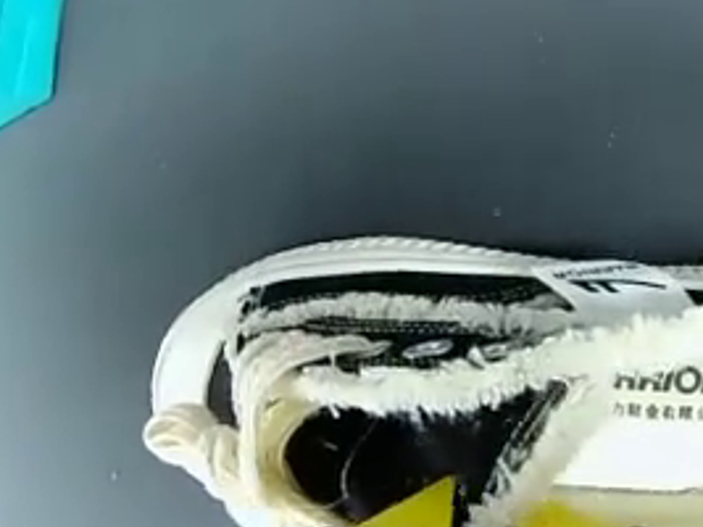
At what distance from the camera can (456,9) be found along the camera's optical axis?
7.49 inches

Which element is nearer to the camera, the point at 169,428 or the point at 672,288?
the point at 672,288

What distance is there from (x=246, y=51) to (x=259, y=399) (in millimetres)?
167

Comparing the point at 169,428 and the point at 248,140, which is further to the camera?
the point at 248,140

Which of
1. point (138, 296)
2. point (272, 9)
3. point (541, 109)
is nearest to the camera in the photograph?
point (541, 109)

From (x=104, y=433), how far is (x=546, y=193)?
0.284 m

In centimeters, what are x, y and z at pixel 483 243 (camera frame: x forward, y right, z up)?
(19.1, 4.6, 0.7)

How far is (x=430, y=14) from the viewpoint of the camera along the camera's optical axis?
0.641ft

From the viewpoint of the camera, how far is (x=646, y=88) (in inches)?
6.34

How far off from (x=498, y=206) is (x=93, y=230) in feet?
0.737

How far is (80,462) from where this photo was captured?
0.327 meters

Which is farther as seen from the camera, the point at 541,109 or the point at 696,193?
the point at 541,109

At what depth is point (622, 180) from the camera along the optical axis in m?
0.168

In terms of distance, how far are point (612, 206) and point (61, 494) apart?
1.315 feet

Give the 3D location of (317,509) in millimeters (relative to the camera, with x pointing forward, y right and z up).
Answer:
(126, -11, -59)

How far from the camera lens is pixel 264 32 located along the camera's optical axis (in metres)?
0.231

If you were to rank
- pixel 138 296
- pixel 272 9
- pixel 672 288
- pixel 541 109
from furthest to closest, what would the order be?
pixel 138 296 > pixel 272 9 > pixel 541 109 > pixel 672 288

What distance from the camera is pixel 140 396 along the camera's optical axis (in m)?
0.284

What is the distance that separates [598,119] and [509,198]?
0.137 ft

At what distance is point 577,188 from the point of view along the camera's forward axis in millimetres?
175

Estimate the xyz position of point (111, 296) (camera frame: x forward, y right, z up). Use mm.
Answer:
(288, -134, -17)

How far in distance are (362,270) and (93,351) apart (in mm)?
211

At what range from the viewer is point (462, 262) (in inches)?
6.58
